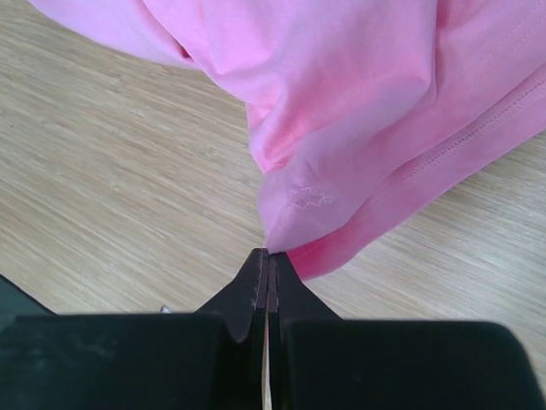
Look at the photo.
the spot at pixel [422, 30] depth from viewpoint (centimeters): 18.0
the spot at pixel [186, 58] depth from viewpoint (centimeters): 24.1
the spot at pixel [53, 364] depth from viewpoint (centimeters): 3.2
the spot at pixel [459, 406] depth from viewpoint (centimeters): 3.0
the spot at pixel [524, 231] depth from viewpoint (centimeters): 21.6
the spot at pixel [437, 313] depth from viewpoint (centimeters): 24.7
